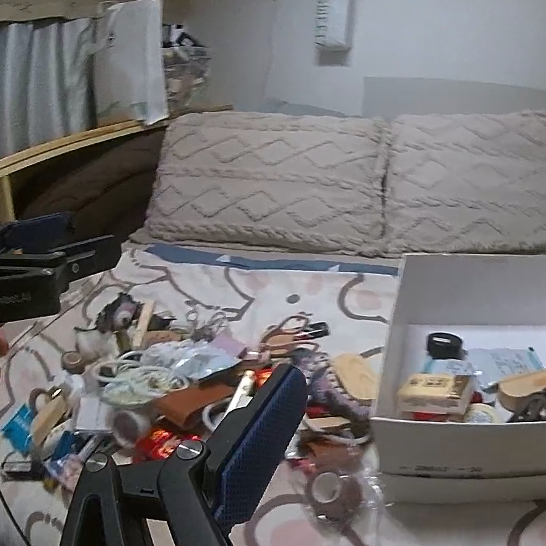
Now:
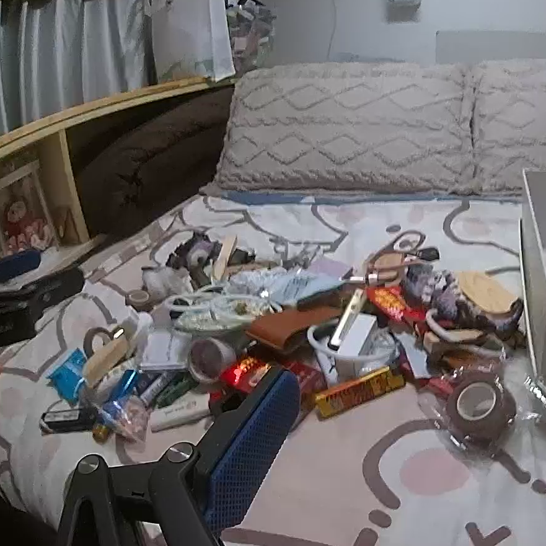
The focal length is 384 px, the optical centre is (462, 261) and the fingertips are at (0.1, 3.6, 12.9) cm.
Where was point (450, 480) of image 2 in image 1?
out of view
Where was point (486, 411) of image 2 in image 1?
[333, 497]
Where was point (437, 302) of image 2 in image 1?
[315, 386]
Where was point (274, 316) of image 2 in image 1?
[179, 393]
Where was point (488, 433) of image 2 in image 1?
[334, 514]
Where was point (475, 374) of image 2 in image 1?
[336, 459]
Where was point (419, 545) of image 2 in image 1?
out of view
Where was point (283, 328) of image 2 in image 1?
[185, 407]
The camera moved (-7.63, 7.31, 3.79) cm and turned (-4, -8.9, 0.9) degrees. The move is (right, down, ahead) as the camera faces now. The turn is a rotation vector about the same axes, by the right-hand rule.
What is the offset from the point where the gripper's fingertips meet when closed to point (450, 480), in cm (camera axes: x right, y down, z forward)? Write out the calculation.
Same point in image 1: out of view, so can't triangulate
Depth ~ 22.2 cm
Right of the camera ~ -0.8 cm
Down from the camera ~ 14.4 cm
Offset = (right, down, depth) - fingertips = (-0.8, 14.4, 22.2) - (0.1, 3.6, 12.9) = (-0.9, 10.8, 9.3) cm
If I closed now, would that point be between the fingertips? no
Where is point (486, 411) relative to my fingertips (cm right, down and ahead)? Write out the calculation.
Same point in image 1: (333, 497)
Lens distortion: too large to triangulate
Depth ~ 24.3 cm
Right of the camera ~ 1.6 cm
Down from the camera ~ 10.1 cm
Offset = (right, down, depth) - fingertips = (1.6, 10.1, 24.3) - (0.1, 3.6, 12.9) = (1.5, 6.5, 11.4) cm
If I closed now, would that point be between the fingertips? no
